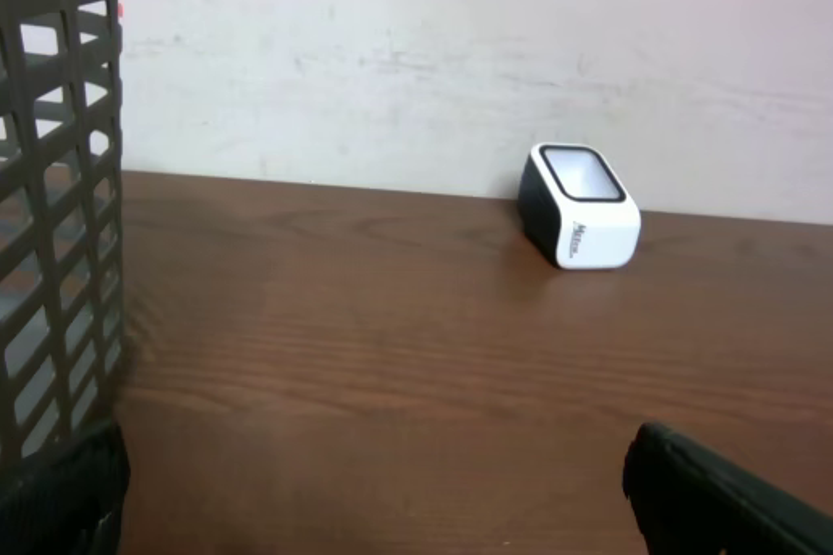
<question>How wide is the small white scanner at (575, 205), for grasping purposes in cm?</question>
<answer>11.2</answer>
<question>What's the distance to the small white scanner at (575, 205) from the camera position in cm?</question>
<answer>47.9</answer>
